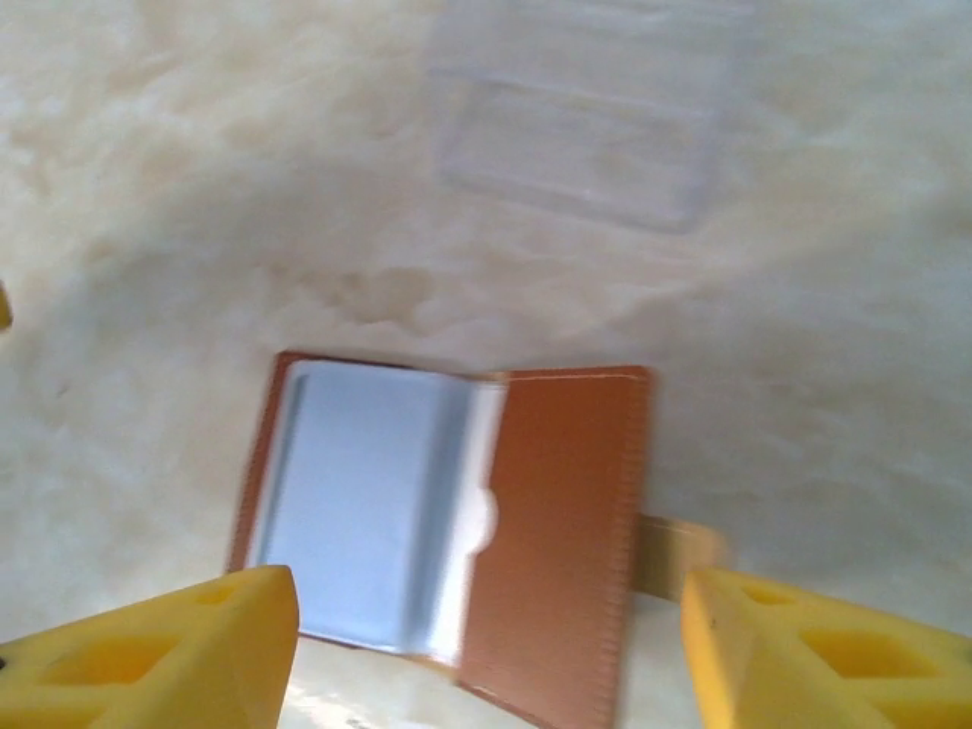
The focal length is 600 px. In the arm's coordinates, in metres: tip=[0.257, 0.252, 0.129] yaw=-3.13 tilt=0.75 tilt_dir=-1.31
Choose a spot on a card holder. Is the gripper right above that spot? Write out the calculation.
Card holder: pixel (555, 517)
Where the gripper would land: (551, 568)
Offset right in the picture ≈ 0.001 m
Offset up in the picture ≈ 0.015 m
Picture right, in the arm's axes = (cos(yaw), sin(yaw)) = (cos(-3.13), sin(-3.13)) = (-1.000, -0.012)
Picture up, in the arm's axes = (-sin(yaw), cos(yaw)) = (0.012, -1.000)
Move = offset right × picture right + offset up × picture up = 0.001 × (-1.000, -0.012) + 0.015 × (0.012, -1.000) = (-0.001, -0.015) m
New position = tip + move = (0.257, 0.252) + (-0.001, -0.015) = (0.256, 0.237) m
Length of the move = √((-0.001)² + (-0.015)²) = 0.015 m
Lined up (within 0.02 m)? 0.015 < 0.02, so yes
